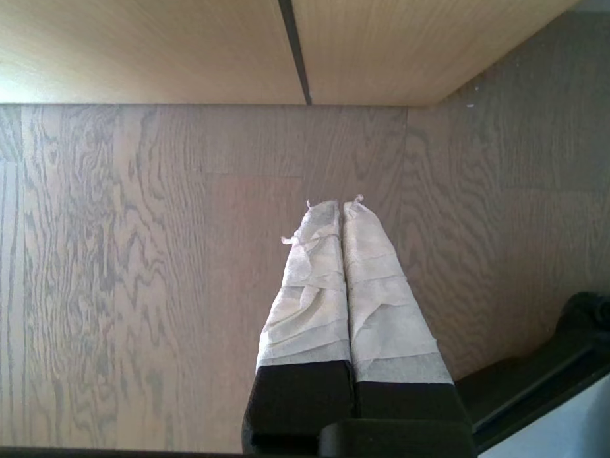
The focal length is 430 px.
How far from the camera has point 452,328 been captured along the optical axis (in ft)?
1.917

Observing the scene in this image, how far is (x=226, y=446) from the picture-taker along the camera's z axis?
621mm

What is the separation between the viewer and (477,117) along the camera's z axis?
1.822ft

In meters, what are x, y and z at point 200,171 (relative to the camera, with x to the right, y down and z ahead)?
(-0.142, -0.078, 0.575)

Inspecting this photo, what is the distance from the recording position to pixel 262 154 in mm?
570

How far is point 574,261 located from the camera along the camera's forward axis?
1.863 ft

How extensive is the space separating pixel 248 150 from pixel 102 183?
0.687 ft

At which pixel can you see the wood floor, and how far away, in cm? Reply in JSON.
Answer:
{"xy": [69, 258], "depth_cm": 59.5}

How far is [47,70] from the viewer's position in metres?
0.390

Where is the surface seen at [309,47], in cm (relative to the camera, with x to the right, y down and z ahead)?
(0.3, -13.4, 31.7)

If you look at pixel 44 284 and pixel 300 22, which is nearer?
pixel 300 22

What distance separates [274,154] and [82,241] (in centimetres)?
29.7

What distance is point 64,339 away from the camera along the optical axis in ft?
1.997

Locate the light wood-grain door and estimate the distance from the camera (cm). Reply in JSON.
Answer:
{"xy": [136, 47], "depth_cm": 32.2}

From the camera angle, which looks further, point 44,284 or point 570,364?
point 44,284

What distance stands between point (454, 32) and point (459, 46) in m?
0.028

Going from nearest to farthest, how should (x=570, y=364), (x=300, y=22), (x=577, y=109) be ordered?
(x=300, y=22), (x=570, y=364), (x=577, y=109)

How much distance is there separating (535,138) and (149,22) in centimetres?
48.6

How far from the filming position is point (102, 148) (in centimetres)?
57.7
